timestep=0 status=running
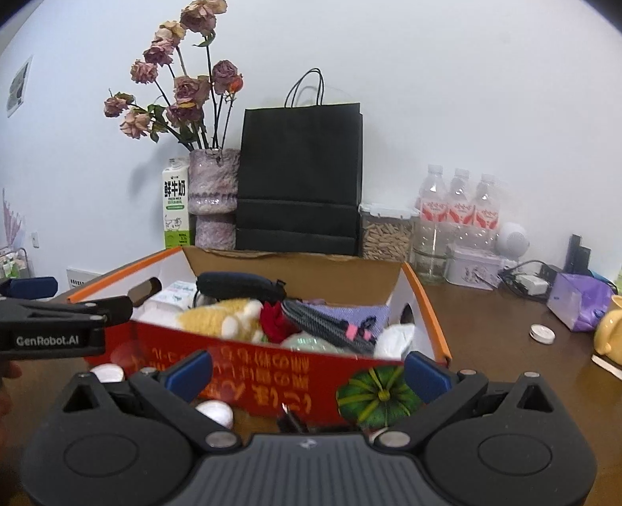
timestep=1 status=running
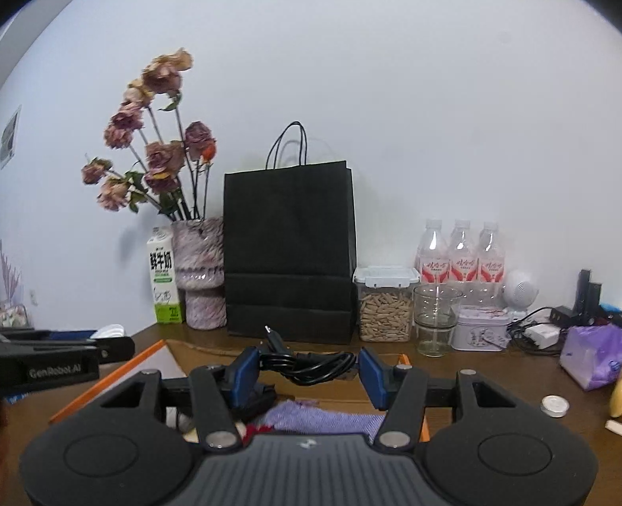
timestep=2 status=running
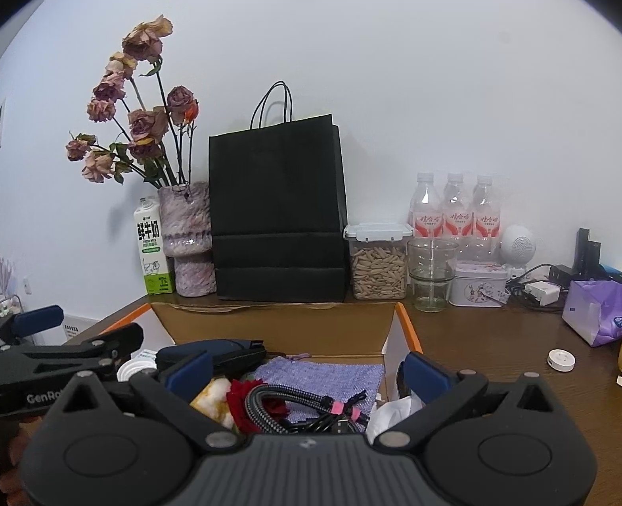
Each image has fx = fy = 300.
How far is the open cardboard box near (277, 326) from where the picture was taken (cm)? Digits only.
34.5

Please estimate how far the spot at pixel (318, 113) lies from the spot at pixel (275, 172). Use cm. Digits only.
18.4

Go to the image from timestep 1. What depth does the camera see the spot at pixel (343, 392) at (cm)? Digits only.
34.2

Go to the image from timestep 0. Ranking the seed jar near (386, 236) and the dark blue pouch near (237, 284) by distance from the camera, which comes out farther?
seed jar

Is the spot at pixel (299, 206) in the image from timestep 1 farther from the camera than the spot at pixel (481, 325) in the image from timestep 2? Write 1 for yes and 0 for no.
1

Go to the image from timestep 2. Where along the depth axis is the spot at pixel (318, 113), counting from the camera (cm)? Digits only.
58.1

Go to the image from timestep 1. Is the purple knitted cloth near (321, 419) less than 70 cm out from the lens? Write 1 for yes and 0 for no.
1

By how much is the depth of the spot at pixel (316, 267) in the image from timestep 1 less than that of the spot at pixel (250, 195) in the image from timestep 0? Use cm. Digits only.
8.2

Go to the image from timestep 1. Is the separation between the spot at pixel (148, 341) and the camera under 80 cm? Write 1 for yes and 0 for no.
1

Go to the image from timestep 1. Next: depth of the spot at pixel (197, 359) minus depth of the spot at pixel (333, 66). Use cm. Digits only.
-21.1

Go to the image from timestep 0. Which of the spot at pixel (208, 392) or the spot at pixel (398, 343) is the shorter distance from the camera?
spot at pixel (208, 392)

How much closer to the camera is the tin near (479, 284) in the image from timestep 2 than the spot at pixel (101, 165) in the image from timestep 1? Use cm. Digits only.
11.1

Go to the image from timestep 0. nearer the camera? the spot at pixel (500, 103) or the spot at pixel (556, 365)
spot at pixel (556, 365)

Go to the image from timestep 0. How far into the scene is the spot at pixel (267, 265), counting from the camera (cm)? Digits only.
41.4

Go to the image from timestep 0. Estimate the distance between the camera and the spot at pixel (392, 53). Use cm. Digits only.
56.9

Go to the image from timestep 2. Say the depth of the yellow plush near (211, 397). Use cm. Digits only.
21.0

